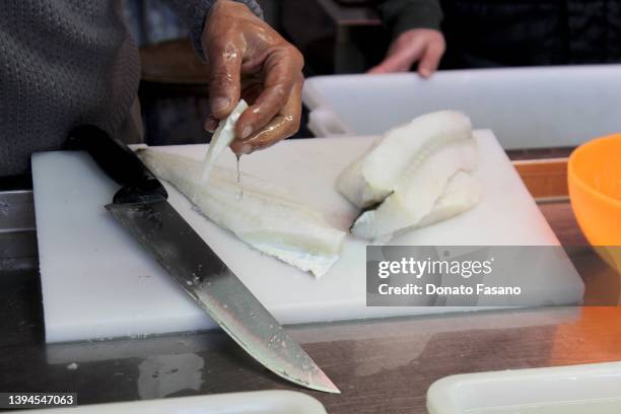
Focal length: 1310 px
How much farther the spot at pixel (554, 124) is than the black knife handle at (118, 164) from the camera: 0.39m.
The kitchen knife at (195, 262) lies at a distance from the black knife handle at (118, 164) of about 0.17m.
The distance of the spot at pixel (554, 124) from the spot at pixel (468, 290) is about 0.54m.
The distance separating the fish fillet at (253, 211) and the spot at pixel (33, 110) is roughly 0.27m.
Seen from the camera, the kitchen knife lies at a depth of 1.24m.
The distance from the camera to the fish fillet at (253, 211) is 1.30m.
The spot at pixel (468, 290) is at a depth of 1.26m.
